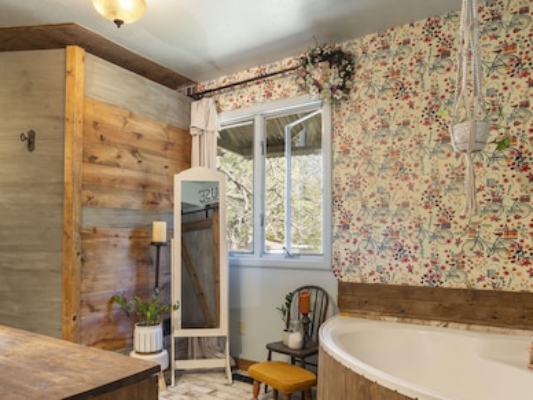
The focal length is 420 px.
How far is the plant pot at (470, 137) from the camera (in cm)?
196.3
